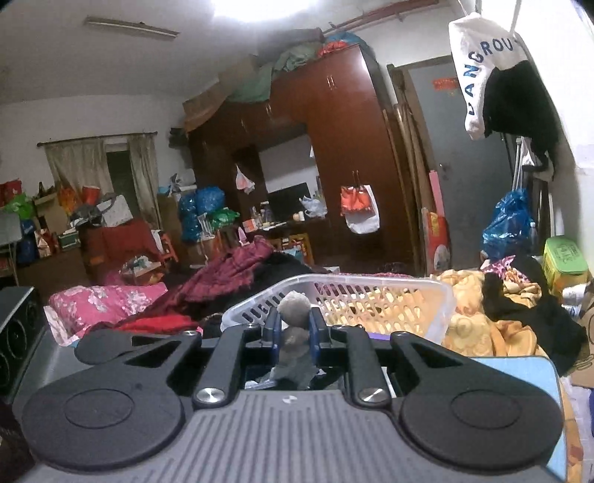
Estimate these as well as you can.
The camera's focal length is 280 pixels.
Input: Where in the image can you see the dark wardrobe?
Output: (334, 156)
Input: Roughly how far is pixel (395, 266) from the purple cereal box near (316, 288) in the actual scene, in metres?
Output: This photo doesn't show any purple cereal box.
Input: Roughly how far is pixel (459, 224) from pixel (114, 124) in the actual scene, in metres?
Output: 4.47 metres
